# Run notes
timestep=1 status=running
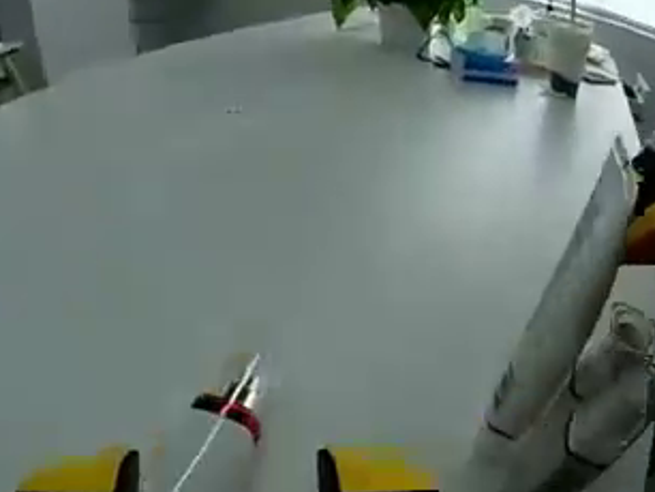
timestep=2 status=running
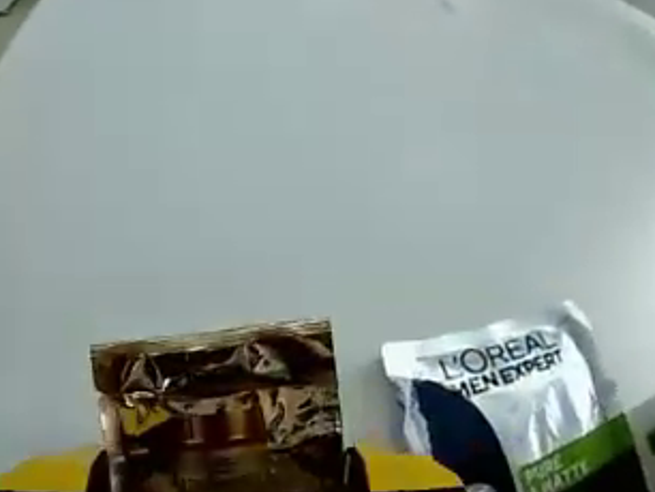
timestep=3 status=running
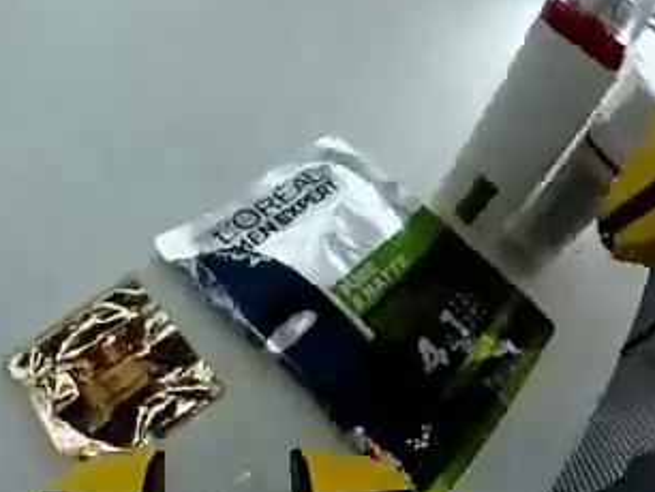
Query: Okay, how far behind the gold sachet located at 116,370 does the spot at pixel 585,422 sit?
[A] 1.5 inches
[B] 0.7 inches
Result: A
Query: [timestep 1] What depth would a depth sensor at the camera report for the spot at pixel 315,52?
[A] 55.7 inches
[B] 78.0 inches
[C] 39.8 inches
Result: C
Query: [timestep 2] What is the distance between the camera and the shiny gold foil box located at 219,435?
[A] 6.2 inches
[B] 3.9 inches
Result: B
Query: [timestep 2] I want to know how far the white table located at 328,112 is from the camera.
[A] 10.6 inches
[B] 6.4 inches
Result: A
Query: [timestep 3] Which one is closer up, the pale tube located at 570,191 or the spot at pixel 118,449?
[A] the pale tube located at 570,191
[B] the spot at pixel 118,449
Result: B
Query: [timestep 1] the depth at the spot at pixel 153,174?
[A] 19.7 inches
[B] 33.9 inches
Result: A
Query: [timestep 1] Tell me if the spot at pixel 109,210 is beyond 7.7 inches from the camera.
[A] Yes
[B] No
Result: A
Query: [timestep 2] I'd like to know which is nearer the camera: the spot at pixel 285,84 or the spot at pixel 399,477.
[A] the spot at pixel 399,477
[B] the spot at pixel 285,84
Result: A
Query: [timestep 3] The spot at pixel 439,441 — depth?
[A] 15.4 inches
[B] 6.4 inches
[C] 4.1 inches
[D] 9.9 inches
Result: B
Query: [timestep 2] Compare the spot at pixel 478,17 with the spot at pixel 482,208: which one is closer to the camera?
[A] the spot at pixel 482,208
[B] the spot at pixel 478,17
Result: A
